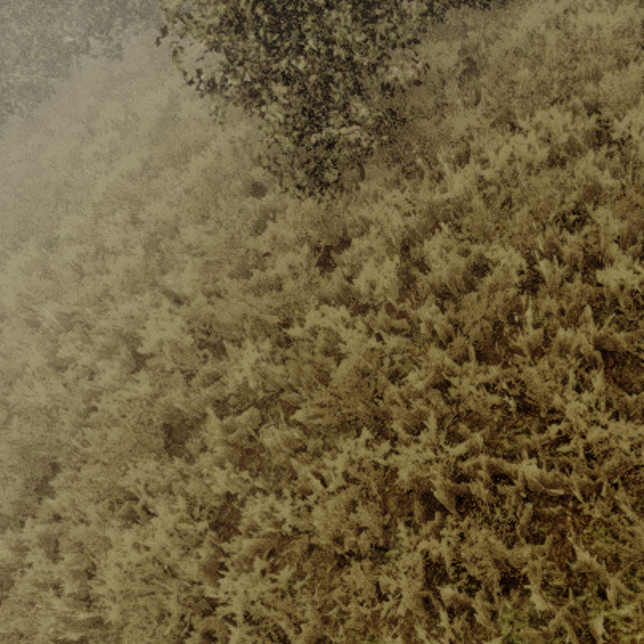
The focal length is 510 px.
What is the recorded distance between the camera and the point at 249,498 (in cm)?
433

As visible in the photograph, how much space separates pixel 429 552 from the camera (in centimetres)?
335

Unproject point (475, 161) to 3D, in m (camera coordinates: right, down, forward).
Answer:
(1.76, -1.77, 5.80)

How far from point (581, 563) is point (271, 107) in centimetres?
495

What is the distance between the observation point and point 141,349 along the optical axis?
19.0ft

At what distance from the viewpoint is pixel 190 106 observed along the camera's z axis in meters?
9.75

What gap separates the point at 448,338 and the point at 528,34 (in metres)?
4.19

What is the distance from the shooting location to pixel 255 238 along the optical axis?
267 inches

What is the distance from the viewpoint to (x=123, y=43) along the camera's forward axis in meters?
14.4

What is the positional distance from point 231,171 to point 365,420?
4.74 metres

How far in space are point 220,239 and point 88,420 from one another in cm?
251

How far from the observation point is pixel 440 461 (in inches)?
150

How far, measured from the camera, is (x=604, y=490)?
9.52 feet

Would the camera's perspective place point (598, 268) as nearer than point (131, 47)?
Yes

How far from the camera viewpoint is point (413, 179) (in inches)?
255

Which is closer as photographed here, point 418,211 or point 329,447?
point 329,447

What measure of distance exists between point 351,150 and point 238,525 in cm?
417

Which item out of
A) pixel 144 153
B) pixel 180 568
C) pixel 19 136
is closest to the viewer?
pixel 180 568

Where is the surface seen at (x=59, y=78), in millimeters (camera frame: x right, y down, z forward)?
(-5898, -5484, 13547)

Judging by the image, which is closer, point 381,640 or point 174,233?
point 381,640

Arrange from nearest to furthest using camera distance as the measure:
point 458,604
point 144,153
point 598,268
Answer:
point 458,604 → point 598,268 → point 144,153

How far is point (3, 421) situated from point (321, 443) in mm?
4651

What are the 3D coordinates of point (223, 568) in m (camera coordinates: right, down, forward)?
(-0.82, 2.13, 4.32)
